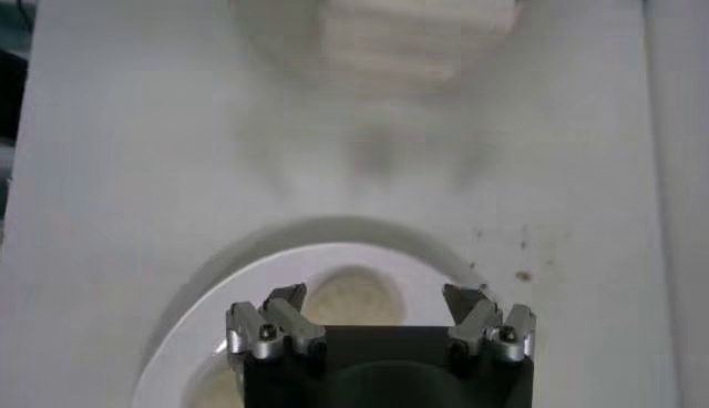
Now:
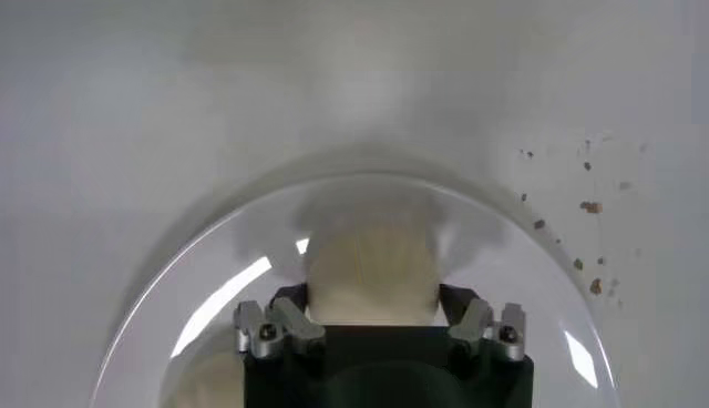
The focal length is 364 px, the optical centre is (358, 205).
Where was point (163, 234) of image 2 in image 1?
[195, 274]
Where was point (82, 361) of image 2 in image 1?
[123, 369]
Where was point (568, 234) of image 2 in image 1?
[505, 297]
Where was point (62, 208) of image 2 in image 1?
[122, 249]
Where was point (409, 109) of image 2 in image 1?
[390, 192]
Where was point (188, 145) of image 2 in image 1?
[221, 208]
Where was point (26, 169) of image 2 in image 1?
[99, 217]
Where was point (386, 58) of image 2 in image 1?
[375, 152]
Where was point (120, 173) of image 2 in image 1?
[168, 225]
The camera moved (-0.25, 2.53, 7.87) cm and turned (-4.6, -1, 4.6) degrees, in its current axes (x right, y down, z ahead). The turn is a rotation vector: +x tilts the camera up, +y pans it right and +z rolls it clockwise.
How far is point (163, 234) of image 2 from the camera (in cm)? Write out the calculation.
Same point in image 1: (195, 274)
Lens distortion: small
Corrected for the turn = (195, 274) rotated by (4.6, 1, -4.6) degrees = (209, 256)
Disparity in x = 209 - 163 = 46 px
Pixels from centre = 209 - 358 = -149 px
Depth = (focal length × move right - pixels from centre × move ahead) / disparity = (364 × (-0.25) - (-149) × 7.87) / 46 = (-91 - (-1172.63)) / 46 = 1081.63 / 46 = 23.5 cm
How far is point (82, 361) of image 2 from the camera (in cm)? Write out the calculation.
Same point in image 1: (123, 369)
Lens distortion: small
Corrected for the turn = (123, 369) rotated by (4.6, 1, -4.6) degrees = (152, 351)
Disparity in x = 152 - 82 = 70 px
Pixels from centre = 152 - 358 = -206 px
Depth = (focal length × move right - pixels from centre × move ahead) / disparity = (364 × (-0.25) - (-206) × 7.87) / 70 = (-91 - (-1621.22)) / 70 = 1530.22 / 70 = 21.9 cm
